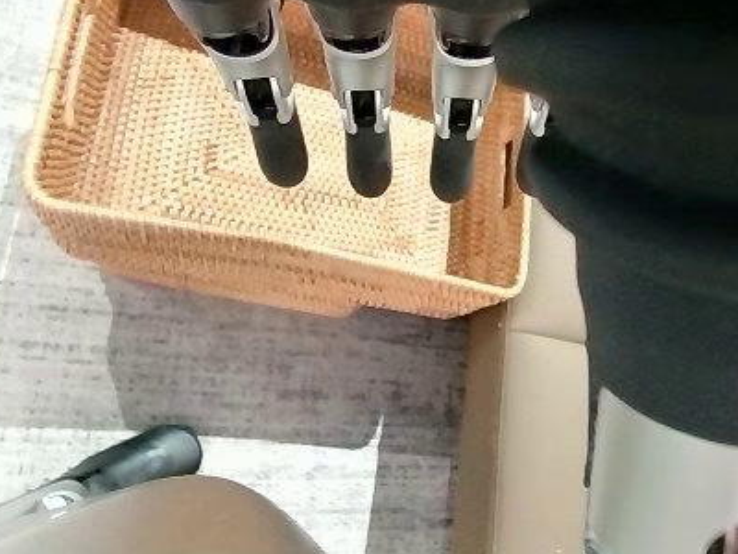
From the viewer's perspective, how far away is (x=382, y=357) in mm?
656

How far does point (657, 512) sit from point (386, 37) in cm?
12.4

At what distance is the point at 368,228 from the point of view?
21.90 inches

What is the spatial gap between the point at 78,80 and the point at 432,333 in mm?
431

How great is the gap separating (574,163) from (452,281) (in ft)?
1.290

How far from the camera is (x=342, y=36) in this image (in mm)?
138

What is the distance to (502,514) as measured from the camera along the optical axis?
43.8cm

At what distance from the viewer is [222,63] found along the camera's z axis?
13.5 cm

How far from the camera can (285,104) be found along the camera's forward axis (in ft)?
0.516

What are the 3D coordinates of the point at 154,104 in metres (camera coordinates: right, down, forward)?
(-0.190, -0.153, 0.529)

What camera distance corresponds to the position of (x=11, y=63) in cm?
61.6

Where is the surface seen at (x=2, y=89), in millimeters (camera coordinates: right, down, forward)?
(-366, -187, 607)

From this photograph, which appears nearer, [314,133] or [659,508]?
[659,508]

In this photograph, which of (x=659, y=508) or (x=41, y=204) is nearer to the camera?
(x=659, y=508)

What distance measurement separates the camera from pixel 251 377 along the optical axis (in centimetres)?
60.7

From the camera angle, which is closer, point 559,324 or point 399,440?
point 559,324

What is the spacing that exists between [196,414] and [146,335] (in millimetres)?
95

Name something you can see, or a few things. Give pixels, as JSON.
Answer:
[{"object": "basket", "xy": [165, 211]}]
